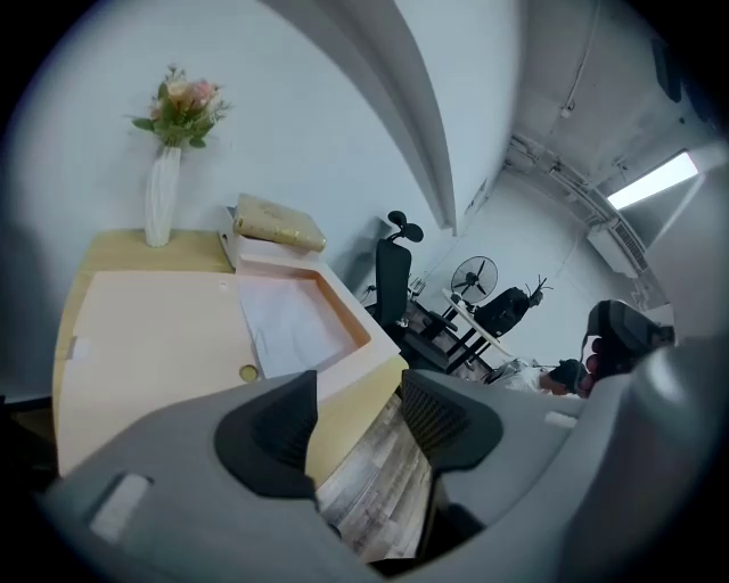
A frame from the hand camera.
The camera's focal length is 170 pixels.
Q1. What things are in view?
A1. Vase of flowers, box, paper, table, chair, fan, gripper

Q2. Is the distance from the camera to the point at [441, 233] greater than the distance to the point at [392, 161]? (Y/N)
A2. Y

Q3. Could you figure out which of the point at [277, 223] and the point at [461, 246] is farther away?
A3. the point at [461, 246]

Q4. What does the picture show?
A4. A gripper's wide-angle view of a room, with an open pale box and a vase of flowers on a wooden table, and a chair and fan in the background.

Q5. Give an estimate of the distance between the small gold disc at [250, 372] and the point at [277, 223].
A5. 31.6 cm

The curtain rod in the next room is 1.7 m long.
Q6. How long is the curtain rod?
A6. 1.7 m

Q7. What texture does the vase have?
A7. The white vase has ridges running along its surface.

Q8. Is the point at [490, 361] at a shallower depth than the small gold disc at [250, 372]? (Y/N)
A8. N

